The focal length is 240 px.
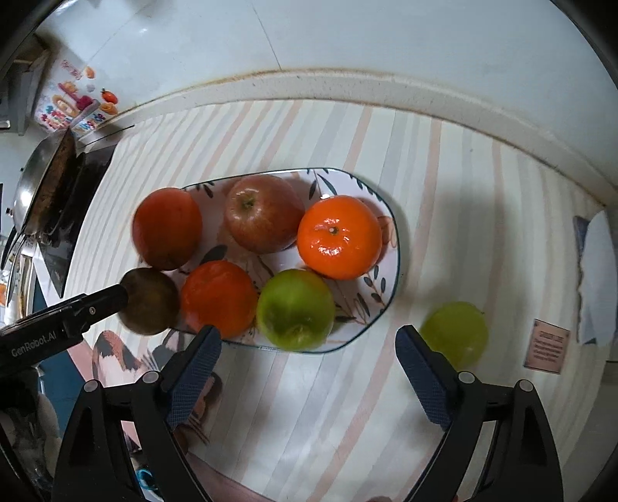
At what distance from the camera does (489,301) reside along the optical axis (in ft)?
0.55

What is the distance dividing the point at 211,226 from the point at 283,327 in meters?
0.15

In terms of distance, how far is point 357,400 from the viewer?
6.86 inches

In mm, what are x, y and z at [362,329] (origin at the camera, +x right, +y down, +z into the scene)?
(39, 48, 162)

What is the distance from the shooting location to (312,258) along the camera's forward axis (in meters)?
0.16

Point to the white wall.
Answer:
(347, 45)

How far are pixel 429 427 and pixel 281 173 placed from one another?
0.27 m

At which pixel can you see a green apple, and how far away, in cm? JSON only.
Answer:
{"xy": [294, 309], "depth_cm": 14.1}

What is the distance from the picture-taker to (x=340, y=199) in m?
0.16

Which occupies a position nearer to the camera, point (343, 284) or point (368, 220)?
point (368, 220)

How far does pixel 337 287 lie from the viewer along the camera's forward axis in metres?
0.19

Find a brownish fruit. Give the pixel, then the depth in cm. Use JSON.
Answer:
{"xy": [149, 301], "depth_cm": 16.5}

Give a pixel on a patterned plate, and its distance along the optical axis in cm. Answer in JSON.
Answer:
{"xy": [390, 247], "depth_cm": 17.3}

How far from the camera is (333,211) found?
0.16m

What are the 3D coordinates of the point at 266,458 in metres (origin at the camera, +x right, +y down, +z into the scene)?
(-0.041, 0.194, 0.174)

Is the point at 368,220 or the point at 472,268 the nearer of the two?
the point at 368,220

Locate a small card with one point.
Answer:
[546,345]

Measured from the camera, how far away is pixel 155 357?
228 mm

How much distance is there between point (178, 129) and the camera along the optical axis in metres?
0.32

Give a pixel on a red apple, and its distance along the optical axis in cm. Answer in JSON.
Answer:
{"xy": [263, 213], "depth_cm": 16.1}

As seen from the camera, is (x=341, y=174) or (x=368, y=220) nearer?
(x=368, y=220)

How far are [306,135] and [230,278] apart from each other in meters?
0.19

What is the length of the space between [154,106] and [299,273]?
47.6 centimetres
